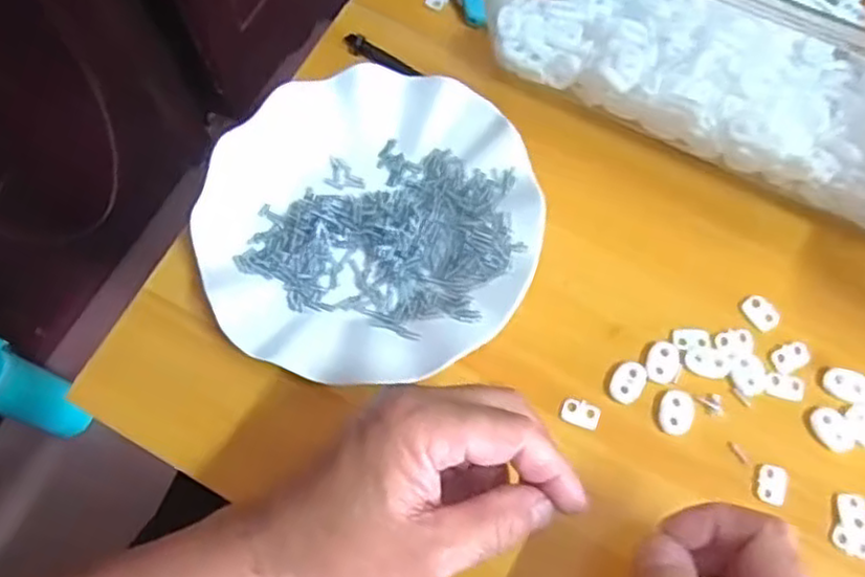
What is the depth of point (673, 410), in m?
0.38
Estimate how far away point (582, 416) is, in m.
0.38
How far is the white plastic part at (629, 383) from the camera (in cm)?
38.3
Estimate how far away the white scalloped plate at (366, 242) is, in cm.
40.5
